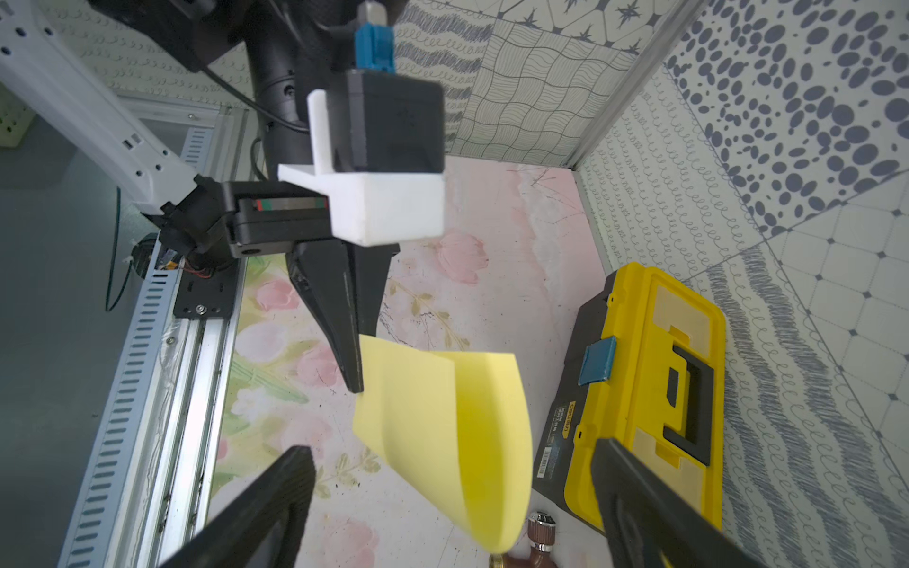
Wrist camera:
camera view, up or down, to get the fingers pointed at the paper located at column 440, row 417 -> Up
